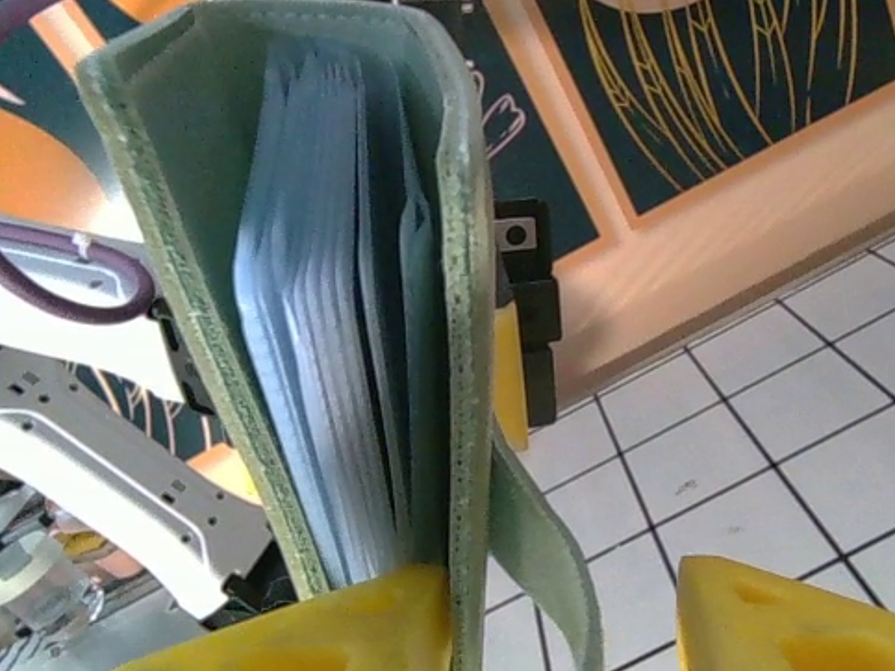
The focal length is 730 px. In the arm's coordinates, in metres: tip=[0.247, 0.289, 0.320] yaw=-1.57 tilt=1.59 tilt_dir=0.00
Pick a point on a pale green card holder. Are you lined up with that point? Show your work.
Pale green card holder: at (175, 88)
Where the gripper would land if lowered vertically: (558, 596)
Offset right in the picture: about -0.005 m
Offset up in the picture: about -0.003 m
Picture right, in the arm's axes = (cos(yaw), sin(yaw)) = (cos(-1.57), sin(-1.57)) = (0.001, -1.000)
Picture up, in the arm's axes = (-sin(yaw), cos(yaw)) = (1.000, 0.001)
Move = offset right * picture right + offset up * picture up = -0.005 * (0.001, -1.000) + (-0.003) * (1.000, 0.001) = (-0.003, 0.005) m
New position = tip + move = (0.247, 0.289) + (-0.003, 0.005) = (0.244, 0.294) m
Distance to move = sqrt((-0.003)^2 + 0.005^2) = 0.006 m
Lined up (within 0.02 m)? 0.006 < 0.02, so yes
